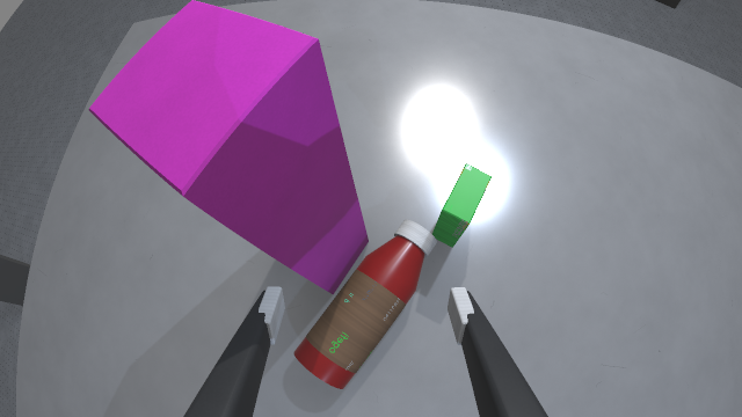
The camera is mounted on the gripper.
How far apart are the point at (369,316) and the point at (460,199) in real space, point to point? 9.7 centimeters
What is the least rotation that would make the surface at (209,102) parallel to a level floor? 0 degrees
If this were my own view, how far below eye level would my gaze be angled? 70 degrees
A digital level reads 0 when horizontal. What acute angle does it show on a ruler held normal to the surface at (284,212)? 0 degrees
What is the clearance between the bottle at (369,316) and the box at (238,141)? 0.7 centimeters
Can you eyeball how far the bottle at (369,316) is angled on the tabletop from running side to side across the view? 54 degrees
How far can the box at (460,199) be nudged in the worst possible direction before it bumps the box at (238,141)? 5.1 centimeters
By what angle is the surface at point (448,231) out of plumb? 0 degrees
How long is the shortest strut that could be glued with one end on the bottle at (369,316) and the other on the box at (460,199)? 0.8 centimeters
